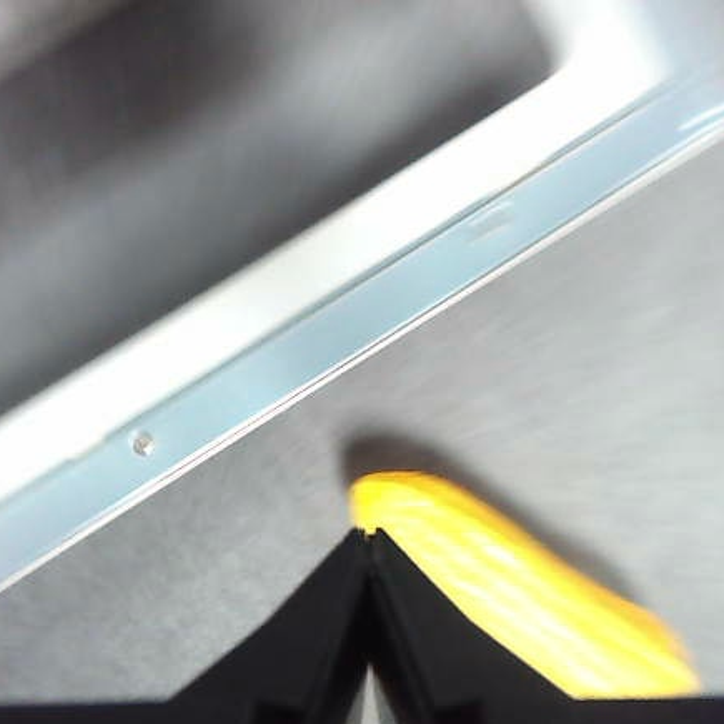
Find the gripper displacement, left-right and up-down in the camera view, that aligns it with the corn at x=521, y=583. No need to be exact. right 49mm, then down 70mm
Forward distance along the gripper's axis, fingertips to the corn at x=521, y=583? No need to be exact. 103mm
